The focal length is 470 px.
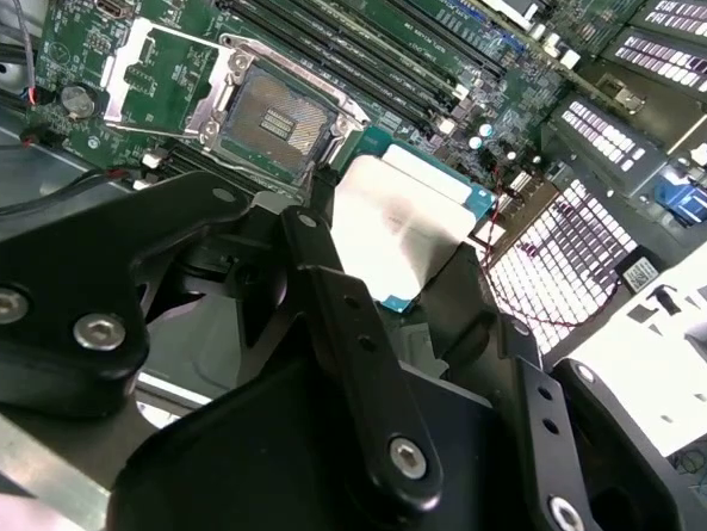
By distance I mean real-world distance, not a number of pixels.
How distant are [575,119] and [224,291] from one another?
0.778ft

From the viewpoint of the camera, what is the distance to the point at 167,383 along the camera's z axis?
216mm

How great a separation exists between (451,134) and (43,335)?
0.28 meters

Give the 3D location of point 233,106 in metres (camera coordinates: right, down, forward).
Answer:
(-0.074, -0.097, 0.287)

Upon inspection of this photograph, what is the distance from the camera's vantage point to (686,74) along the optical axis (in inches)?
8.16

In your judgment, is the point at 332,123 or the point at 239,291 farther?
the point at 332,123

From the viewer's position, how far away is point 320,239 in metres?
0.11

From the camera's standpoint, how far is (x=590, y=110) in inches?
10.12

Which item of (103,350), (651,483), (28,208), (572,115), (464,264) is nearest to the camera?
(103,350)

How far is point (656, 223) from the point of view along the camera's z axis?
0.676ft

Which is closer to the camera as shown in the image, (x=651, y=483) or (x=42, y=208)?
(x=651, y=483)

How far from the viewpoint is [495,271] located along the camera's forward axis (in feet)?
1.01

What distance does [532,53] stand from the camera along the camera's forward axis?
0.891ft

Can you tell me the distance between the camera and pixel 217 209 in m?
0.10

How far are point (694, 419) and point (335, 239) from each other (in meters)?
0.52

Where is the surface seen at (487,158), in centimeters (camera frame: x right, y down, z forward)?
(8.6, -6.9, 30.6)

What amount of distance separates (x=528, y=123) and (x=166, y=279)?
10.31 inches

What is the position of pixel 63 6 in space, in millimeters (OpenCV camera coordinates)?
(-164, -146, 259)

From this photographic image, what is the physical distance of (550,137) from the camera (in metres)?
0.29

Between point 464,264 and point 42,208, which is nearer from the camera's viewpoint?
point 464,264

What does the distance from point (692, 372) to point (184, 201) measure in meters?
0.51

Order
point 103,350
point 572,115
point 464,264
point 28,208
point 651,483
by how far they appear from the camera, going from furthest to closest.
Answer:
point 572,115 → point 28,208 → point 464,264 → point 651,483 → point 103,350

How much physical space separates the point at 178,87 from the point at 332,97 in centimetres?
9.4
